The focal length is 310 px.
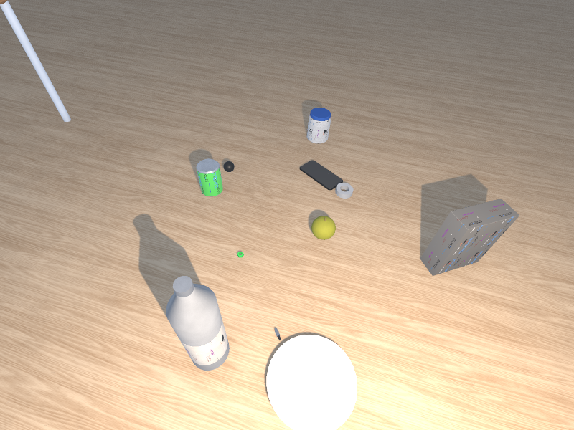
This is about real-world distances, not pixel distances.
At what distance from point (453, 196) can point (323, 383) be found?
0.802 m

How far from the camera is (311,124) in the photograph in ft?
4.046

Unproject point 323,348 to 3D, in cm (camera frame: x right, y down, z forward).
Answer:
(8.5, 31.4, 72.6)

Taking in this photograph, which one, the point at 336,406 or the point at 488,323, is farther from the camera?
the point at 488,323

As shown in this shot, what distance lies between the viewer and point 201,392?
26.18 inches

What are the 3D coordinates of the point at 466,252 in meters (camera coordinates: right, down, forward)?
(0.481, 0.101, 0.832)

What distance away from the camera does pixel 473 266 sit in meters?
0.910

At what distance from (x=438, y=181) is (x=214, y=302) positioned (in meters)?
0.967

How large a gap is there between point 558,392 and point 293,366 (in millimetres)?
597

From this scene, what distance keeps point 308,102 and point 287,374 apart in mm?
1232

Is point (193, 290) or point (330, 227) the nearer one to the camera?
point (193, 290)

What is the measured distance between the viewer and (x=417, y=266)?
0.904 metres

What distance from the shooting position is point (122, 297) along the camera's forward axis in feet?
2.625

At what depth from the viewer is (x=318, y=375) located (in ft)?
2.275

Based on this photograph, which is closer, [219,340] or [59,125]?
[219,340]

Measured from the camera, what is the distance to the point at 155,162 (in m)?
1.165

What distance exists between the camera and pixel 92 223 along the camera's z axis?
3.139 ft
